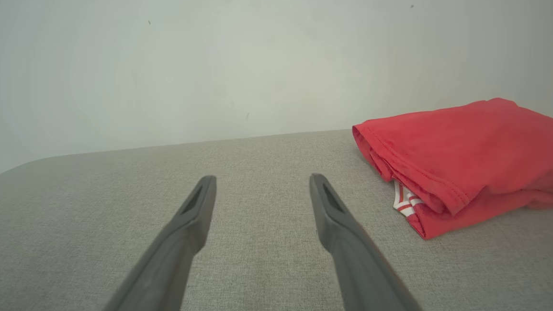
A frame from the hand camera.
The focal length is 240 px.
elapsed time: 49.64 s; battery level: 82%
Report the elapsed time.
The elapsed time is 49.64 s.
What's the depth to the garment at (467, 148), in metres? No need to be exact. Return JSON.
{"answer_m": 0.23}
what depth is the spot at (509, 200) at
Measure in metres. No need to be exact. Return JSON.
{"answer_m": 0.21}
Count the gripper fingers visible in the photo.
Two gripper fingers
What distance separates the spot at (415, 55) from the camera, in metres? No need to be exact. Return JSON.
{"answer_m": 0.55}
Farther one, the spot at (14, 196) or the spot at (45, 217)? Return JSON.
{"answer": "spot at (14, 196)"}
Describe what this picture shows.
A folded red cloth item with a white-striped edge lies on the right side of a grey textured surface in front of a pale wall, with two dark gripper fingers in the foreground.
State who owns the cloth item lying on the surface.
I can't tell who owns it from the photo.
